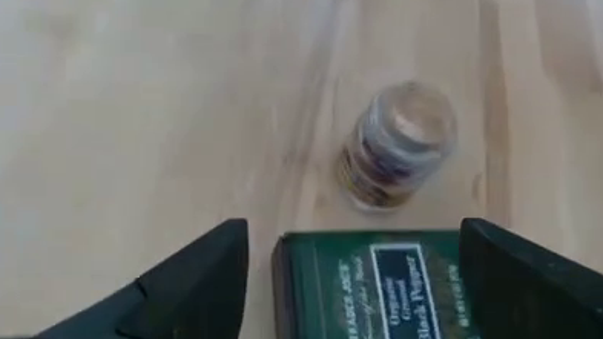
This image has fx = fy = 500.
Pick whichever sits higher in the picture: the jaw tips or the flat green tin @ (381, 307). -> The jaw tips.
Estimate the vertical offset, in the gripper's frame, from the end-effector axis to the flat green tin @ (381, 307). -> Down: 5.8 cm.
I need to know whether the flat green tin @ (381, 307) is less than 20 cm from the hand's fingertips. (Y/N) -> Y
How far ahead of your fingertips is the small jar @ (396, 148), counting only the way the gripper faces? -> About 9.2 cm.
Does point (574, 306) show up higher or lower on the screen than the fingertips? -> Lower.
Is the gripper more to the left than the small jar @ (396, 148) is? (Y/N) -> Y
